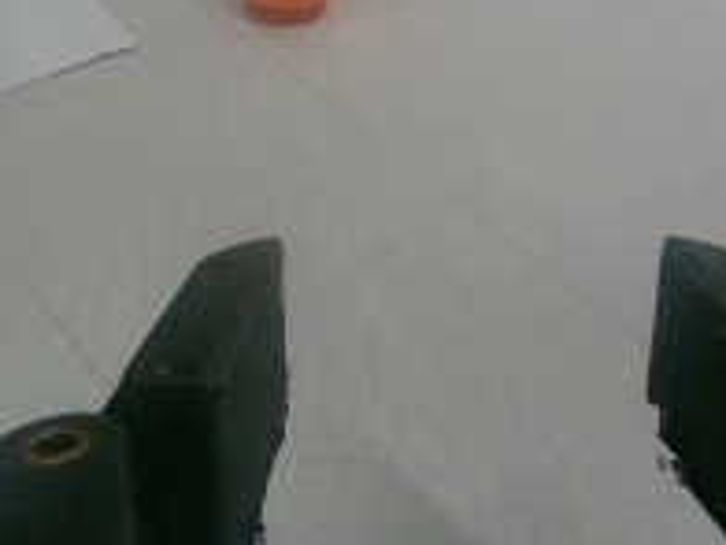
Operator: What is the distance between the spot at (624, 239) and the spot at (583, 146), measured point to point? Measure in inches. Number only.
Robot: 1.3
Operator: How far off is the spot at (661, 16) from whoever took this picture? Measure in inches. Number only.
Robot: 10.2
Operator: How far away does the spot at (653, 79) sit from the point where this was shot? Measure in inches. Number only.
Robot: 9.3
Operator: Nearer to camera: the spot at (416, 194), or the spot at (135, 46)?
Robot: spot at (416, 194)
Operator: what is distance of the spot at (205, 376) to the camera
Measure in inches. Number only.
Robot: 2.8
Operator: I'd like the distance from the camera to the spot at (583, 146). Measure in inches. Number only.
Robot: 8.5
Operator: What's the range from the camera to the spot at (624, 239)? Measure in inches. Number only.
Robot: 7.6
